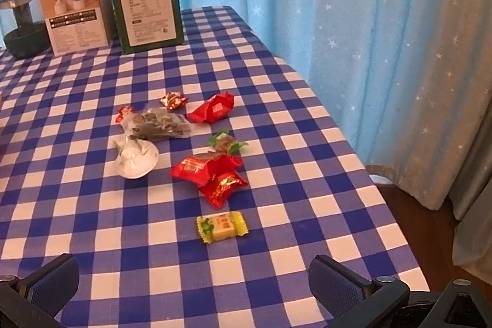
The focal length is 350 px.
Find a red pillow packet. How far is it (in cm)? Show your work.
Location: (219, 105)
Edges: (195, 122), (233, 96)
Span in the image = sqrt((233 - 195)**2 + (122 - 96)**2) = 46 px
Real span ~ 6.2 cm
Depth = focal length * real span / span in the image = 350 * 6.2 / 46 = 47.2 cm
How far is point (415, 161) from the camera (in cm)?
117.7
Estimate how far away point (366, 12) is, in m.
0.82
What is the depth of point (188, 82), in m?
0.57
